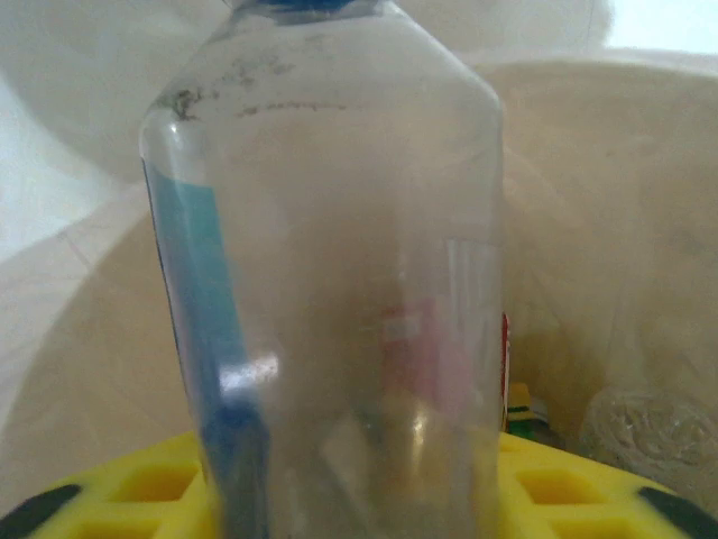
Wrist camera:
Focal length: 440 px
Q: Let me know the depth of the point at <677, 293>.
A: approx. 7.4 inches
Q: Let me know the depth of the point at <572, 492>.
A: approx. 2.8 inches
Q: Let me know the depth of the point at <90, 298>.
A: approx. 5.9 inches
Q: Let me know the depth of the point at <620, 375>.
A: approx. 8.8 inches
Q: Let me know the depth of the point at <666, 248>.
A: approx. 7.3 inches
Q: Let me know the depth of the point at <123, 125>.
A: approx. 11.0 inches
